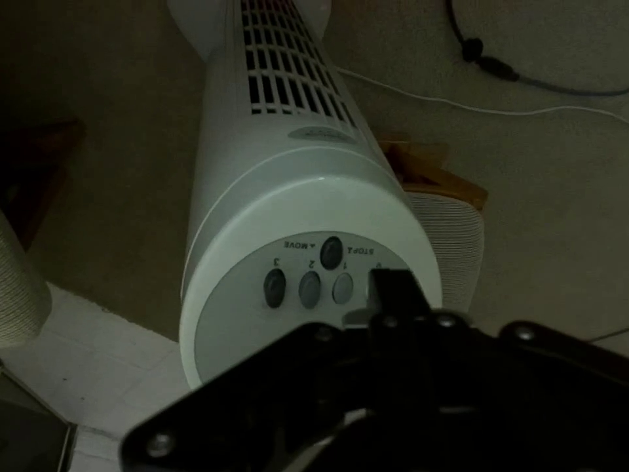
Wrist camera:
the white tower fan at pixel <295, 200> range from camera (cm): 23.7
